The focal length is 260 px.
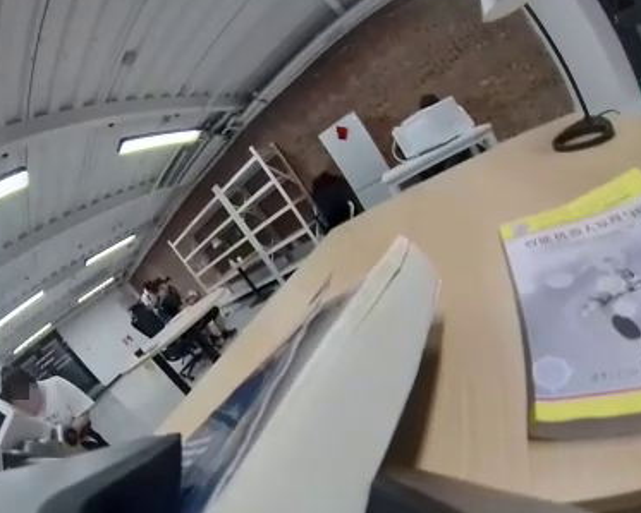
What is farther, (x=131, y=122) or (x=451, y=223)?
(x=131, y=122)

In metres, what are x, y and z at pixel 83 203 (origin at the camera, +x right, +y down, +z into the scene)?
(-3.340, -0.988, 2.852)

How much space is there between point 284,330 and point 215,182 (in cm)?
504.2

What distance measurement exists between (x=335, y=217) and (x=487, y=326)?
150.67 inches

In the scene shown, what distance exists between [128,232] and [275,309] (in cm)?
601.4

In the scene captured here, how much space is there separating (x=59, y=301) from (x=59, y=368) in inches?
64.74

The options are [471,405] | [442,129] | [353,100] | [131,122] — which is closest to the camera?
[471,405]

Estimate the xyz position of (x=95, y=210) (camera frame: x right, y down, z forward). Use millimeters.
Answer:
(-3327, -904, 3081)

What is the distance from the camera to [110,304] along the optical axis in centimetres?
473.1

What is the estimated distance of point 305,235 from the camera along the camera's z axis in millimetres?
4624

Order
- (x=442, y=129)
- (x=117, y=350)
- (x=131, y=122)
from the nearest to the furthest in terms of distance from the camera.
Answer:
(x=442, y=129) → (x=131, y=122) → (x=117, y=350)

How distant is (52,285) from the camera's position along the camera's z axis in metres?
3.393

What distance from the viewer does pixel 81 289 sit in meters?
4.256

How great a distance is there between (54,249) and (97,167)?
6.194 ft

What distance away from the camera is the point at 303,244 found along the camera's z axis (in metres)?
4.741

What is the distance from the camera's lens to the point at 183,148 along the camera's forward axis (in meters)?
3.673

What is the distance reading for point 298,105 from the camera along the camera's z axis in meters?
3.764

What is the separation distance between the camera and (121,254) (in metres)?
4.892

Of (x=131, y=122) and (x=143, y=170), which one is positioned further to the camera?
(x=143, y=170)

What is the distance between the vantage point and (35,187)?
1.799 meters

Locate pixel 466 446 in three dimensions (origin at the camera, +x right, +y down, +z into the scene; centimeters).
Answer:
(9.2, 10.3, 12.1)

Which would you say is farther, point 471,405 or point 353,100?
point 353,100

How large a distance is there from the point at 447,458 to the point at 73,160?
3.594 meters
